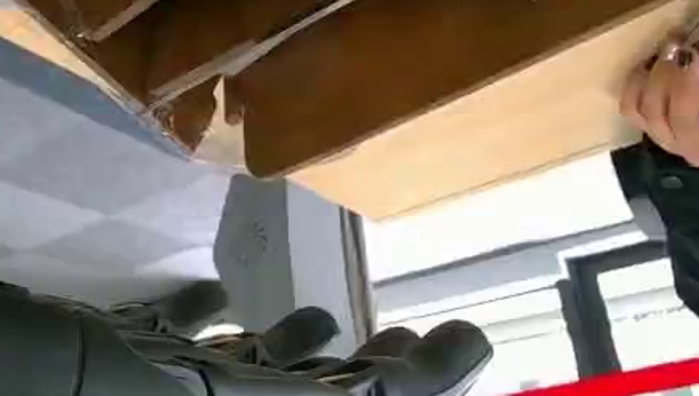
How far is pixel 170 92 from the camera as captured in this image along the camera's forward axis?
194mm

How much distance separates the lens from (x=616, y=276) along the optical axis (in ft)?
12.734

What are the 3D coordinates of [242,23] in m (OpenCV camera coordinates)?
(-0.028, -0.046, 0.179)

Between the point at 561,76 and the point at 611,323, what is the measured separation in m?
3.655

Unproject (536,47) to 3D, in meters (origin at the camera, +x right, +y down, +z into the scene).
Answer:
(0.043, -0.035, 0.161)

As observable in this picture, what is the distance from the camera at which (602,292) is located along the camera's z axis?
3.863m

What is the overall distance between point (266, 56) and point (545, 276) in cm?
360.2

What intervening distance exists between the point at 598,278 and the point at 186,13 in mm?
3909

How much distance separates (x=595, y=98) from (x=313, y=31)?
34.6 cm

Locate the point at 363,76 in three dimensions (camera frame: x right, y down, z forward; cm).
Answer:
(0.3, -3.4, 19.2)

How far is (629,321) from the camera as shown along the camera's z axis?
3795 mm

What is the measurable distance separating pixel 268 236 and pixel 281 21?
4.151 feet

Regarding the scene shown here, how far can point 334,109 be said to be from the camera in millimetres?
195

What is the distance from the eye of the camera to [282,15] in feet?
0.559

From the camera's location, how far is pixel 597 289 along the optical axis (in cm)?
378.7

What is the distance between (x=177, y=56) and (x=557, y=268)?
3631mm

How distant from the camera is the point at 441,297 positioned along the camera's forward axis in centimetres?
391.8

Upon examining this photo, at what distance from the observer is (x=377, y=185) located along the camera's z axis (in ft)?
1.952
